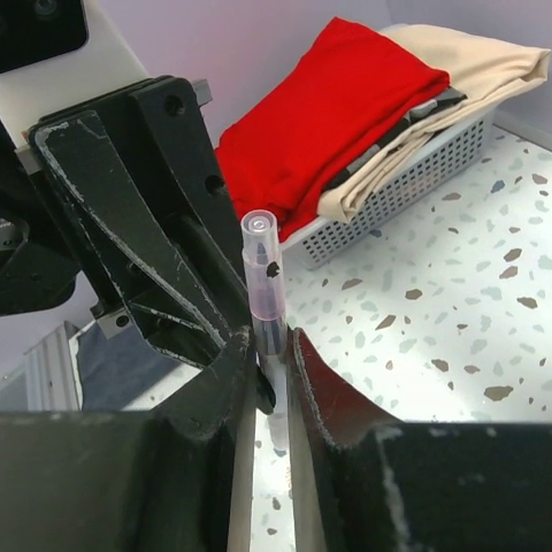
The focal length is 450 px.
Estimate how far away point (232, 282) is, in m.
0.165
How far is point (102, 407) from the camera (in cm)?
63.1
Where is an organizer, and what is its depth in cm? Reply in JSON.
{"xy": [459, 144], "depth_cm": 52.0}
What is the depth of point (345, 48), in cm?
55.1
